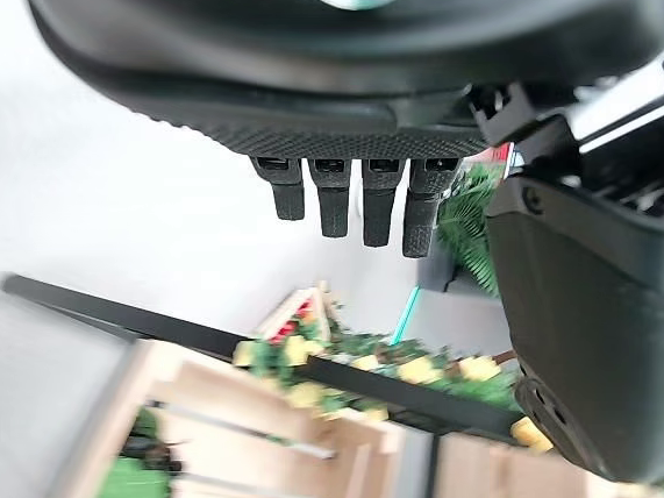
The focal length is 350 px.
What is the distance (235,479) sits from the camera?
0.471 meters

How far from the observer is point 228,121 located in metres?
0.065

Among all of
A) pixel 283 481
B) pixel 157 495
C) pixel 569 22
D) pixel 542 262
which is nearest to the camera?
pixel 569 22

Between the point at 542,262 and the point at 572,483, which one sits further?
the point at 572,483

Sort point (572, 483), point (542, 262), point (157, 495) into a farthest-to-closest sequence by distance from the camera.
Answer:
point (157, 495)
point (572, 483)
point (542, 262)

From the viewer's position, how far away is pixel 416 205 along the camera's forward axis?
0.147 metres

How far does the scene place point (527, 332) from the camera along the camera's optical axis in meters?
0.075

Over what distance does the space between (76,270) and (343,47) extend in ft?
2.586

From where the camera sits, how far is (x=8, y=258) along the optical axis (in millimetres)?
579

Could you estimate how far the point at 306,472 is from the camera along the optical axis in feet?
1.758

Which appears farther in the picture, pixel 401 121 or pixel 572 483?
pixel 572 483

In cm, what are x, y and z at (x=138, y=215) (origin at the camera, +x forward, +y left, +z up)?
(77.9, 41.2, 7.1)

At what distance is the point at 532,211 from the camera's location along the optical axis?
62 millimetres

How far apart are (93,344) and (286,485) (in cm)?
47.8

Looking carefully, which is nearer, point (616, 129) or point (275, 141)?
point (616, 129)

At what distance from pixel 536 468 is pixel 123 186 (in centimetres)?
81.3

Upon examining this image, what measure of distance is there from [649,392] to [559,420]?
1.03 inches

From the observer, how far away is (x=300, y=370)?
0.373 meters

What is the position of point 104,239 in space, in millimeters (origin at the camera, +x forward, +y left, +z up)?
(715, 446, 19)

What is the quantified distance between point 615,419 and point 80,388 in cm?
86.5

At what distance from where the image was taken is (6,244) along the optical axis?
0.575 meters

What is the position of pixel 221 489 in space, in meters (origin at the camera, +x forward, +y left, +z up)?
(0.458, 0.145, -0.317)

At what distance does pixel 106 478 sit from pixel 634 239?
425 mm
